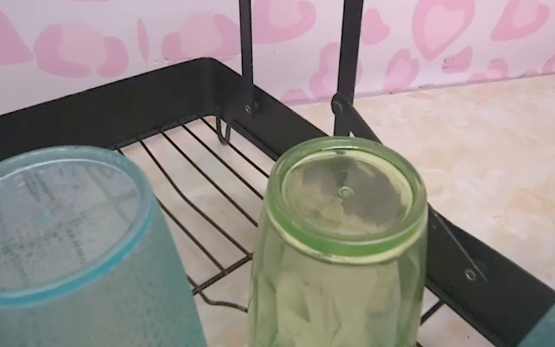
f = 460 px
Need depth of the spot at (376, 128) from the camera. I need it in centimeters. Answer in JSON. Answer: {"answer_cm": 41.5}
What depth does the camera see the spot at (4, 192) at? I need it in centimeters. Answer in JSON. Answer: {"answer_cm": 13.3}
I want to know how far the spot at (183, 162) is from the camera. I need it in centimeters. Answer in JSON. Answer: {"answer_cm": 35.8}
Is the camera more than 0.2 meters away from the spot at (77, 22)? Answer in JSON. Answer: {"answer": true}
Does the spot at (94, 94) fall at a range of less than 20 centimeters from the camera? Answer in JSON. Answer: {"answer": false}
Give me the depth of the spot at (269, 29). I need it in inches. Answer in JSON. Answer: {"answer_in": 17.4}
